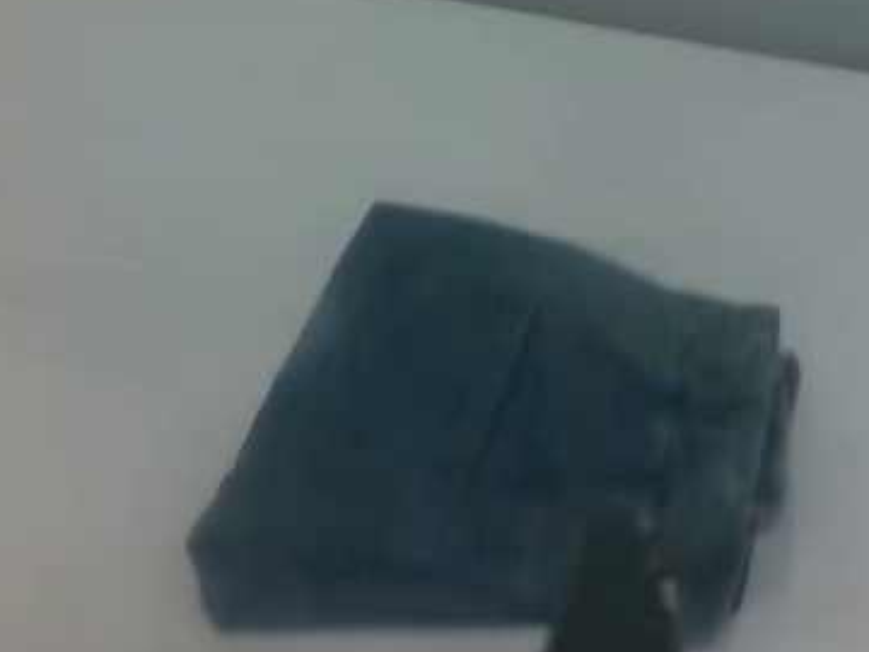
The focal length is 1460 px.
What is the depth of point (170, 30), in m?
1.00
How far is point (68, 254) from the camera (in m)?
0.85
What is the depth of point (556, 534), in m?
0.64
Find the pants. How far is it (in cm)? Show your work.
Pixel: (464, 428)
Opposite edges: (258, 412), (786, 471)
Size in the image = sqrt((786 - 258)^2 + (471 - 412)^2) = 531 px
Actual size ≈ 25.6 cm
Depth = focal length * actual size / size in the image = 1460 * 25.6 / 531 = 70.4 cm
